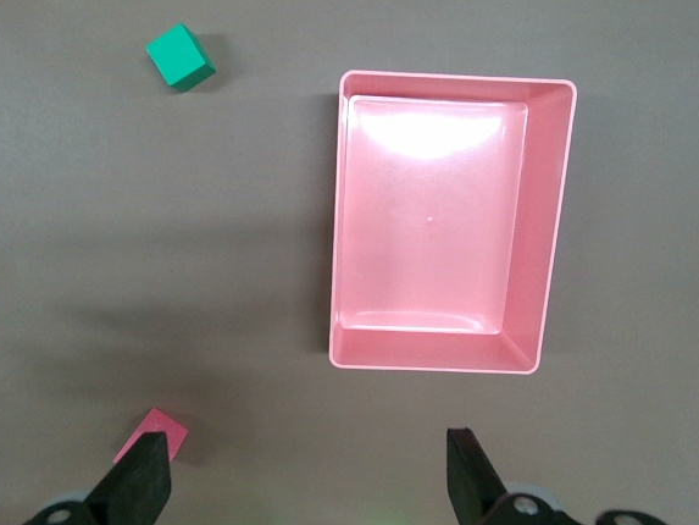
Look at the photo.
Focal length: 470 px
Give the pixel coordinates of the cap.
No cap in view, so I can't say.

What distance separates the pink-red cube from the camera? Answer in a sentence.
The depth is 64.3 cm.

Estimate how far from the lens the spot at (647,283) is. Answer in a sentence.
I'd say 62.6 cm.

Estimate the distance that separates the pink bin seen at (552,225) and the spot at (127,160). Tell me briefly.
roughly 50.9 cm

